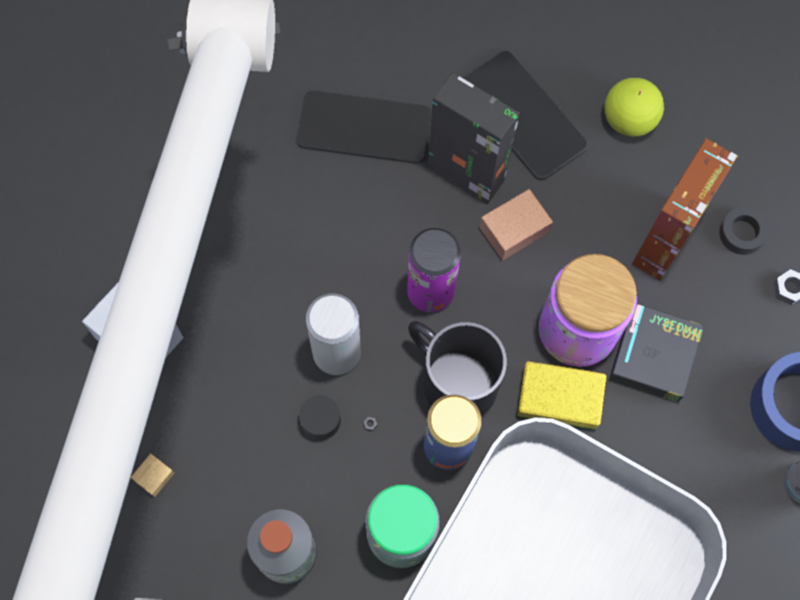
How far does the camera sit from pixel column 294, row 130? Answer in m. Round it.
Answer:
1.5 m
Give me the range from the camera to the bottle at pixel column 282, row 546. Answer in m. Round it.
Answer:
1.2 m
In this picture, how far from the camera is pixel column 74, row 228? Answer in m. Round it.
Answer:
1.4 m
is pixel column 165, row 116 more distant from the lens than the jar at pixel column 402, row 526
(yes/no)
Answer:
yes
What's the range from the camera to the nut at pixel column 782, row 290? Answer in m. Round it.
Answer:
1.4 m
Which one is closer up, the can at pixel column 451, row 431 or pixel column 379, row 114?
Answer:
the can at pixel column 451, row 431
